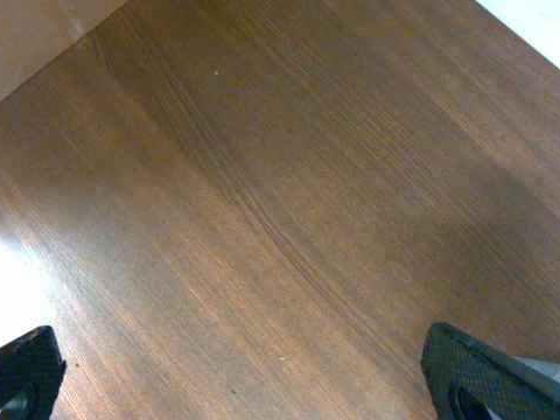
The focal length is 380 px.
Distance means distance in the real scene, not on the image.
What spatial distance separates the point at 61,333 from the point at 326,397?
0.310 m

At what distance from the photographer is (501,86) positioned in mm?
502

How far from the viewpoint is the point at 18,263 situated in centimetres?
42.9

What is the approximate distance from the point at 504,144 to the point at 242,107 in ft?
1.071

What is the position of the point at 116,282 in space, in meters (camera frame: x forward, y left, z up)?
(0.430, 0.193, -0.086)

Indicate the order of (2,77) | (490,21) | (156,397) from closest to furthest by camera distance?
(156,397) < (2,77) < (490,21)

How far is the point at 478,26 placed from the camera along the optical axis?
1.701 ft

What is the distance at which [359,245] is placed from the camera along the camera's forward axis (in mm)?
453

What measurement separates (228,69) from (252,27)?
0.070 m

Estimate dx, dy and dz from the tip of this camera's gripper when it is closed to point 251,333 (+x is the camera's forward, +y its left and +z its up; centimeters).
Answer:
(33.2, 2.4, -10.5)

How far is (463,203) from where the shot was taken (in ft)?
1.538

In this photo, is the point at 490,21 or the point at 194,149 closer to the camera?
the point at 194,149

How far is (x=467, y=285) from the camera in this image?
1.476 ft

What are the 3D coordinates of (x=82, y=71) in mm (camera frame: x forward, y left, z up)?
(481, 264, 184)

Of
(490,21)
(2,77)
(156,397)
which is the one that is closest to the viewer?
(156,397)

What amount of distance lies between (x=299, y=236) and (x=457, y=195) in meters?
0.196

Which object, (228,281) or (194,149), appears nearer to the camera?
(228,281)

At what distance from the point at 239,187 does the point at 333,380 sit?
24.4cm

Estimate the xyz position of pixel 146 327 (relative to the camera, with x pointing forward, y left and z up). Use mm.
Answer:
(422, 154, -135)

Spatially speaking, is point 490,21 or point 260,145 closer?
point 260,145

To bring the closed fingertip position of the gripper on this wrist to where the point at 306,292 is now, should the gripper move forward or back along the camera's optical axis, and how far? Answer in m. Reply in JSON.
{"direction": "forward", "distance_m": 0.344}

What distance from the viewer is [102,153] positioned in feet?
1.510

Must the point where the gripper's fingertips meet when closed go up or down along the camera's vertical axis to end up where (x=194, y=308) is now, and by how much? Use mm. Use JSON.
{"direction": "down", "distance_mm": 80}

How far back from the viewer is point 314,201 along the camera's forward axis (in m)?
0.461

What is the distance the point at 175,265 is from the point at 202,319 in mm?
69

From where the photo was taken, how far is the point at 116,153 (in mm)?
461

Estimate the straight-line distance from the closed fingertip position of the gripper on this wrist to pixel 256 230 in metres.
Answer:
0.356
